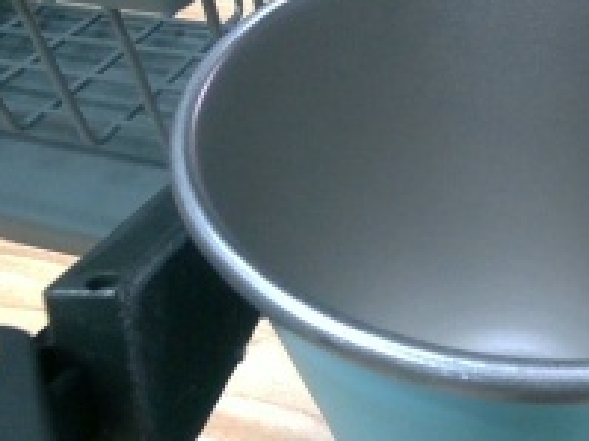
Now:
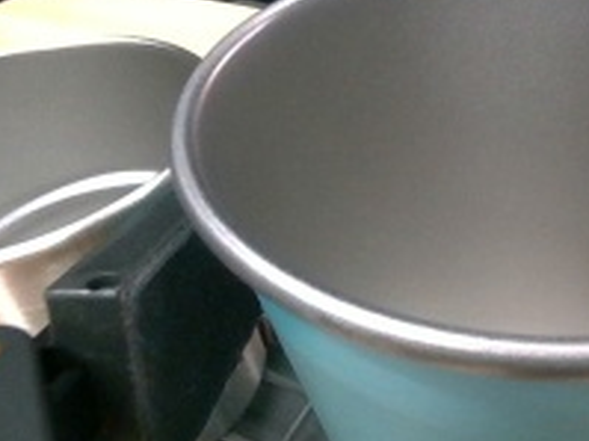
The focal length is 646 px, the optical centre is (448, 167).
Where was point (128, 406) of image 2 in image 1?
on the gripper
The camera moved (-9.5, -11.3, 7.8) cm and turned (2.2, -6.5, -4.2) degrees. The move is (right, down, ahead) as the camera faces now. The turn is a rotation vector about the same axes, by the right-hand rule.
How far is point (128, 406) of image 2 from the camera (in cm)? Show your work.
Same point in image 1: it moves with the camera, so can't triangulate
Estimated depth ~ 6.4 cm
